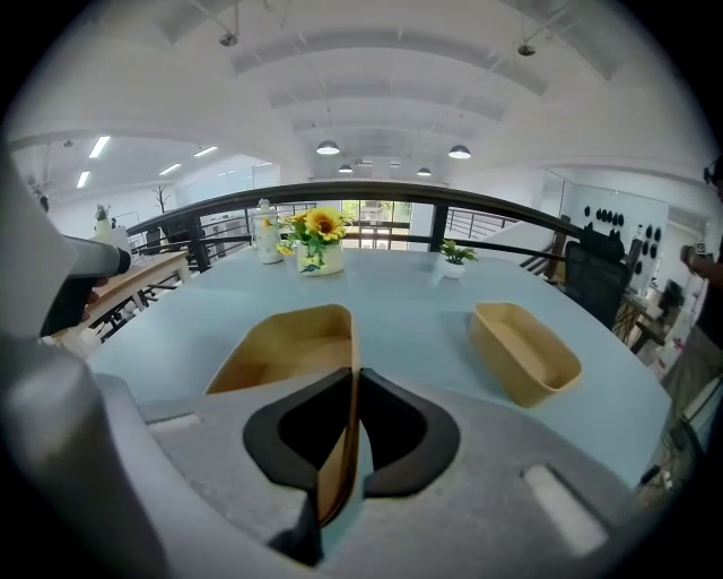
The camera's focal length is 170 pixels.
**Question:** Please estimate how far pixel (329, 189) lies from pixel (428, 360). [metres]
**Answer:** Around 0.715 m

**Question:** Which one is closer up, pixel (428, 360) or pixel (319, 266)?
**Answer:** Pixel (428, 360)

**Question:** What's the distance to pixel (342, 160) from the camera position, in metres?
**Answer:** Around 5.085 m

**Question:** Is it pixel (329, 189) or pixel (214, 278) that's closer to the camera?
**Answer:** Pixel (214, 278)

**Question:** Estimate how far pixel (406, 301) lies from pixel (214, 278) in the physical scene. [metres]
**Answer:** Around 0.519 m

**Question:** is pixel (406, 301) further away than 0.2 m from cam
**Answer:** Yep

